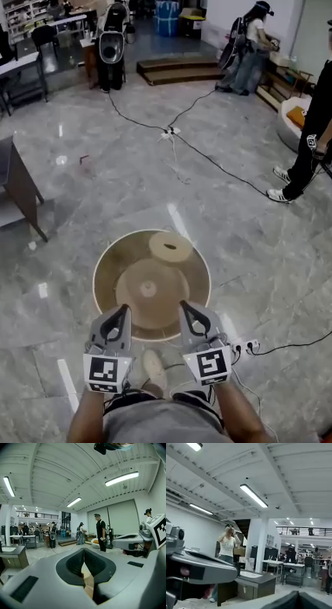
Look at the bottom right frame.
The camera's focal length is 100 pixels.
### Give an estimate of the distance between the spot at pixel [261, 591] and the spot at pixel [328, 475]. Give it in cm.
Approximately 257.9 cm.

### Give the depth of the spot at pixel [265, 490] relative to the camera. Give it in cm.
Approximately 318.5 cm.

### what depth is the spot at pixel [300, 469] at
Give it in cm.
Approximately 192.7 cm.

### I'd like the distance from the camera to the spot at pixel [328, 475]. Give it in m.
Approximately 1.691 m.

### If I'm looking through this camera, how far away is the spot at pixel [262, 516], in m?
Approximately 4.798 m.

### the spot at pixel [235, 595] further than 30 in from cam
Yes.

